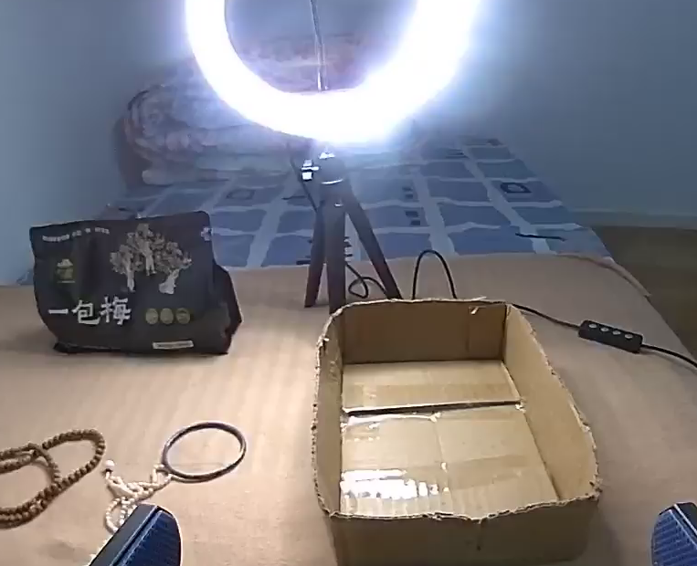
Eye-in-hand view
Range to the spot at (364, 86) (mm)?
494
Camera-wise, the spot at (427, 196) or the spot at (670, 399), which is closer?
spot at (670, 399)
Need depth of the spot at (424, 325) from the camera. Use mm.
518
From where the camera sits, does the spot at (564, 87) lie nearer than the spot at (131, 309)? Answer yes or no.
no
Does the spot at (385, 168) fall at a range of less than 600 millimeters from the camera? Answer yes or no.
no
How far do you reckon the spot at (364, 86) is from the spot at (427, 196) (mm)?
622
